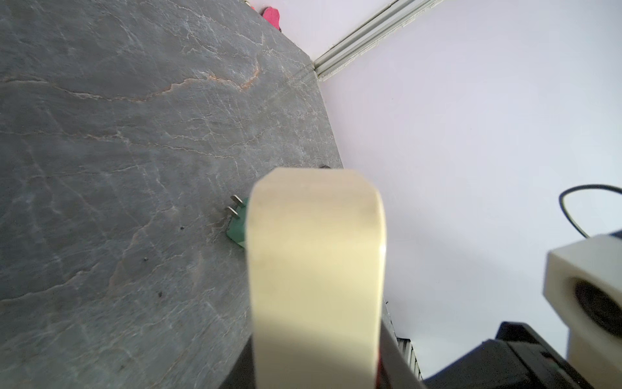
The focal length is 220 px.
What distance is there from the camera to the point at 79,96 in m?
0.138

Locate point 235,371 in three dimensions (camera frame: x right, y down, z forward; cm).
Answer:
(-2.3, 5.0, 6.5)

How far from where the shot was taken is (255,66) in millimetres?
314

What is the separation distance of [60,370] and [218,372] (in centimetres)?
10.7

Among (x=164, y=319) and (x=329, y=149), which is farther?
(x=329, y=149)

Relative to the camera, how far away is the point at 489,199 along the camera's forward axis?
447 mm

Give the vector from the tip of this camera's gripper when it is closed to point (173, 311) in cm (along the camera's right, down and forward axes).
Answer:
(-9.6, 2.6, 5.4)

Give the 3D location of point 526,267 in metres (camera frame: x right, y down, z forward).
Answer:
(0.417, 0.138, 0.427)

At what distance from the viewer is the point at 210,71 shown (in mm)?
237

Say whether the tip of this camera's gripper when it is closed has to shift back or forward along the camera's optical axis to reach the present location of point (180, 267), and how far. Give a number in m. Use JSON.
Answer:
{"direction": "forward", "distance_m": 0.065}

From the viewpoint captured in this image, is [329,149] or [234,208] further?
[329,149]

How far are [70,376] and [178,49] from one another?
238 millimetres

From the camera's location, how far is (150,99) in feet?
0.574

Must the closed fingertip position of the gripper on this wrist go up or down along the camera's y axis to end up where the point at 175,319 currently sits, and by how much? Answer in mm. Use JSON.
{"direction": "down", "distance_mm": 31}

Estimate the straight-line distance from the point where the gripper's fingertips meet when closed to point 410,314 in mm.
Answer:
538

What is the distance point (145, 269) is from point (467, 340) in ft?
2.029

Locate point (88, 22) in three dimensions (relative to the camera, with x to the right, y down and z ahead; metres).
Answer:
(-0.159, -0.111, 0.154)

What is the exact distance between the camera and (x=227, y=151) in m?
0.226

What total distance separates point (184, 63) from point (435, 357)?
0.699m

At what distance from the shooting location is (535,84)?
1.333 ft

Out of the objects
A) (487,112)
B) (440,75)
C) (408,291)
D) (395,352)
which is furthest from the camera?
(408,291)

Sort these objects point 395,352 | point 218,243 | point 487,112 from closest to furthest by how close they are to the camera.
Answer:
point 395,352, point 218,243, point 487,112

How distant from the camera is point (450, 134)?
47.0 centimetres

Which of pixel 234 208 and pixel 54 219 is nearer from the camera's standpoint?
pixel 54 219

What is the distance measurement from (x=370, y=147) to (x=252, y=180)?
0.377 meters

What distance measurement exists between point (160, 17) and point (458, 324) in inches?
27.18

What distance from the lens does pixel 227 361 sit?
6.6 cm
